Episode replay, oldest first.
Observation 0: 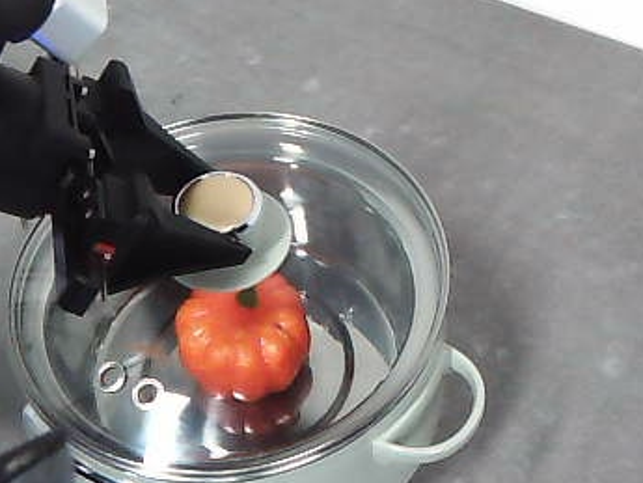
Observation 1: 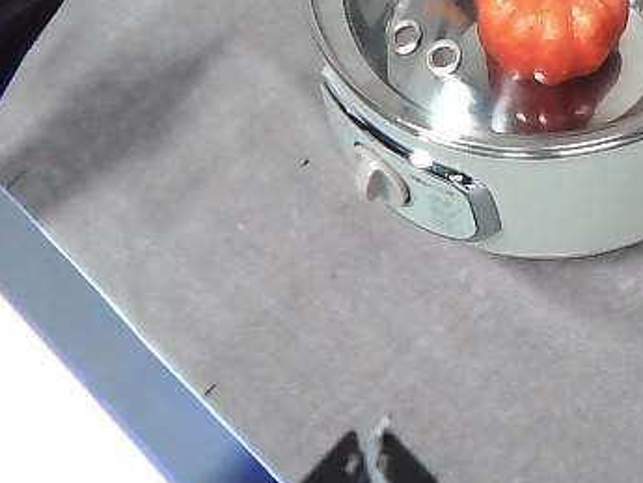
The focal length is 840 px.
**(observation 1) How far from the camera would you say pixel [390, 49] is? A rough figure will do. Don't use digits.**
fifty centimetres

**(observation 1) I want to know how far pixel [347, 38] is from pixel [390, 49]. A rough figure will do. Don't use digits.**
eight centimetres

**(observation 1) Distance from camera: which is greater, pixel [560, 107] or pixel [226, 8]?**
pixel [226, 8]

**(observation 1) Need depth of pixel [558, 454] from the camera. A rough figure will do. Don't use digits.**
forty-three centimetres

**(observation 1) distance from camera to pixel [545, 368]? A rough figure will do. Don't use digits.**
forty-five centimetres

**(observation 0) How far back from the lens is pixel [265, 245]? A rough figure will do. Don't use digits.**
forty-three centimetres

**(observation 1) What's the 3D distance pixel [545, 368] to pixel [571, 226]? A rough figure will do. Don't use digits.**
nine centimetres

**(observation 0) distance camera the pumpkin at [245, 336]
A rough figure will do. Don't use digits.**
forty-eight centimetres

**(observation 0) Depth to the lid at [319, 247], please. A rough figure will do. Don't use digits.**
fifty-six centimetres

